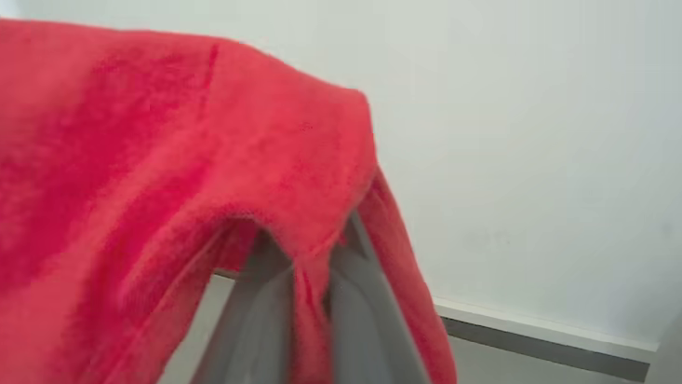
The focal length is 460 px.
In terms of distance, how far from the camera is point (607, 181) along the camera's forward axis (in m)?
0.507

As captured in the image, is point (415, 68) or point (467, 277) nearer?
point (415, 68)

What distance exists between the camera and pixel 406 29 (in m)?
0.514

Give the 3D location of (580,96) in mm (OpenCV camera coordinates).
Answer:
(250, -100, 472)

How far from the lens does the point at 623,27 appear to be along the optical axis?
0.422 meters

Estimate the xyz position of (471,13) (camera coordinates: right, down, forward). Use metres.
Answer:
(0.141, -0.192, 0.474)

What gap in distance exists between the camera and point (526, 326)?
652 millimetres

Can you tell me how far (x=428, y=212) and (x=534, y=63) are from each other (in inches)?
9.66

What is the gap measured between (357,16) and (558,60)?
0.752ft

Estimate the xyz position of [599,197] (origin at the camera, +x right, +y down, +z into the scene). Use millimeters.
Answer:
(290, 5, 520)

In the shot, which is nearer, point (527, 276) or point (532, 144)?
point (532, 144)

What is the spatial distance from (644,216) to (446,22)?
30.5 cm

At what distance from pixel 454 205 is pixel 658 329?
0.281 metres

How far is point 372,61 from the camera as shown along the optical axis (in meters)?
0.552

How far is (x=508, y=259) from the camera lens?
617 mm

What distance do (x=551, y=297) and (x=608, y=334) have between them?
0.265 ft

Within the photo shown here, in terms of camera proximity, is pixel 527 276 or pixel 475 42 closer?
pixel 475 42

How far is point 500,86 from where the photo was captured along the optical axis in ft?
1.647

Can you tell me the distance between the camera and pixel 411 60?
20.90 inches

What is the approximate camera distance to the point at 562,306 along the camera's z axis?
619 millimetres

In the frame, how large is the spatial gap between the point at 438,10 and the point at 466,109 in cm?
11.9
